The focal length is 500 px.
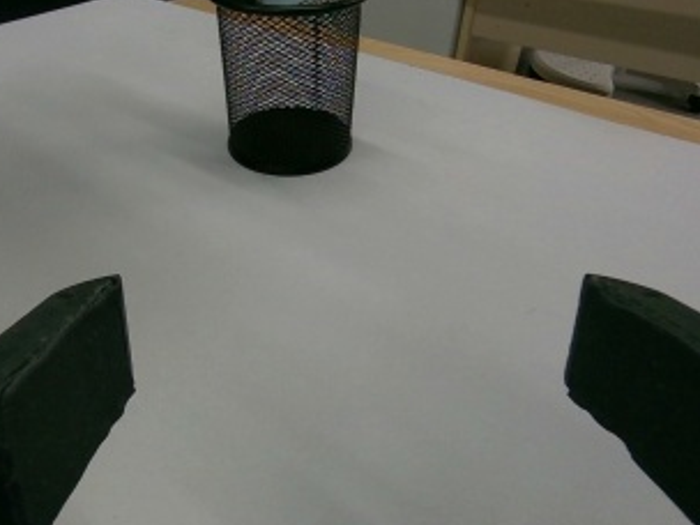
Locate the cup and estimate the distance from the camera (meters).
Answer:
(288, 86), 0.271 meters

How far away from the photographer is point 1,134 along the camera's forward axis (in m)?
0.329

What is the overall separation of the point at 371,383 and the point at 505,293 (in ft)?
0.275

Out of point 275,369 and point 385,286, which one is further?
point 385,286

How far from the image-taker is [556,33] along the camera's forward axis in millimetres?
1344

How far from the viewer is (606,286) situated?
0.087 meters

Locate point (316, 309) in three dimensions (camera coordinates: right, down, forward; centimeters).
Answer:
(-1.5, 2.1, 22.6)

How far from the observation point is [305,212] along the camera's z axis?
11.02 inches

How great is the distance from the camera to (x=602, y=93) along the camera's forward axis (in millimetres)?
1772

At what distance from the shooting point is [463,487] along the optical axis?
17.0 centimetres

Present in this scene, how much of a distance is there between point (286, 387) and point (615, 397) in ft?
0.431

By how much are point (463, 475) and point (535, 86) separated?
1.325 feet

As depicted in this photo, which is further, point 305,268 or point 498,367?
point 305,268

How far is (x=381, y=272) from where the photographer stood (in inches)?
9.69

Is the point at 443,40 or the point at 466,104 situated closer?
the point at 466,104

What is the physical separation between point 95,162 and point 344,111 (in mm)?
162

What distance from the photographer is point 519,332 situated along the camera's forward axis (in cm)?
22.3

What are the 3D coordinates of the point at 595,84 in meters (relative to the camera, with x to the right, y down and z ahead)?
(0.825, -0.605, 1.767)
